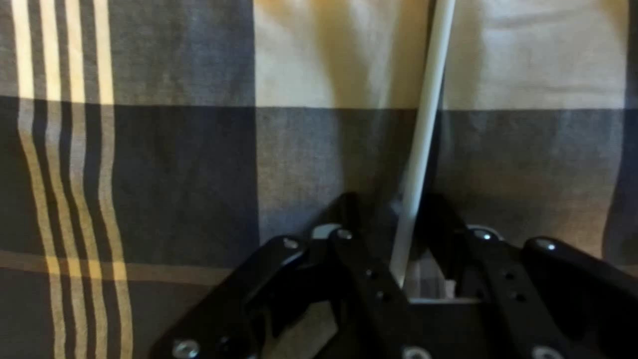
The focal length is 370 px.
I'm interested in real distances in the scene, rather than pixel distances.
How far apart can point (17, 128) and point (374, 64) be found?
15.1 cm

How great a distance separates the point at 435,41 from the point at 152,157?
0.126 metres

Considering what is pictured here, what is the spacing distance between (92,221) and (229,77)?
0.284 ft

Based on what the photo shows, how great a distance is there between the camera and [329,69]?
5.89 inches

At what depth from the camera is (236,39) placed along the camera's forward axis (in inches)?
5.86

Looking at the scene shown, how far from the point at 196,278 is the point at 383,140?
0.102 meters

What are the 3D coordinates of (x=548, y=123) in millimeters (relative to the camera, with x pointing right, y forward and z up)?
(93, 150, 23)

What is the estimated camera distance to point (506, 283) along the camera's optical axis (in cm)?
9.3

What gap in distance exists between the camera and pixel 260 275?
0.103 m

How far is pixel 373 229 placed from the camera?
0.519 ft

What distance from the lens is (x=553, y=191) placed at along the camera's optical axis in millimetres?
154

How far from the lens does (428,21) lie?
0.147 metres

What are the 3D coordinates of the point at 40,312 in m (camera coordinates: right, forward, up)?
(-0.128, 0.167, -0.060)

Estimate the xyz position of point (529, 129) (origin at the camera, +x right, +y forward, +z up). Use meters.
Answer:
(0.085, 0.151, 0.021)

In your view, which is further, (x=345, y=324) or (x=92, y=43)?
(x=92, y=43)

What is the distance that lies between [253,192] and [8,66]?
0.112 meters

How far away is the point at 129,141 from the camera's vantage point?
15.3cm

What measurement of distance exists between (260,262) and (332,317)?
7.2 cm

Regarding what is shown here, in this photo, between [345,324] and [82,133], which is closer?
[345,324]

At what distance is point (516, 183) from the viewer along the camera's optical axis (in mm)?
155

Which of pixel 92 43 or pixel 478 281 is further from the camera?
pixel 92 43
